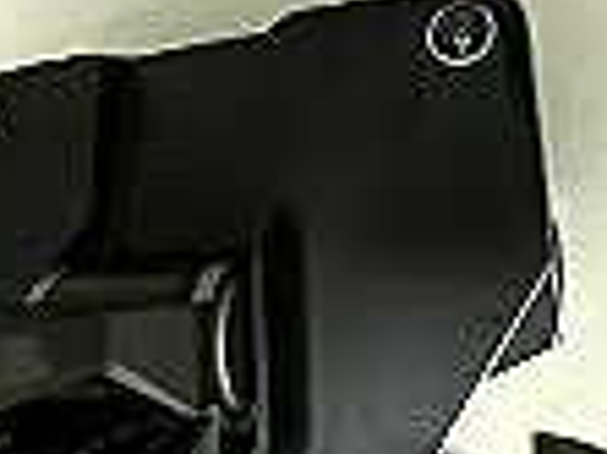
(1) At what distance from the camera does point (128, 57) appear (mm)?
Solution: Its depth is about 569 mm.
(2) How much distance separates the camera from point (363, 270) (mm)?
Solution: It's about 415 mm away.
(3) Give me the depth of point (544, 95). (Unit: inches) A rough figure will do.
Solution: Somewhere near 26 in.
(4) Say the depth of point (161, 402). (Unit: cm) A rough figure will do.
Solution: Maybe 31 cm.
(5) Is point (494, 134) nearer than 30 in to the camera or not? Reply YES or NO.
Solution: YES
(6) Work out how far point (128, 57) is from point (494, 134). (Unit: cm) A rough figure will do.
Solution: 41 cm
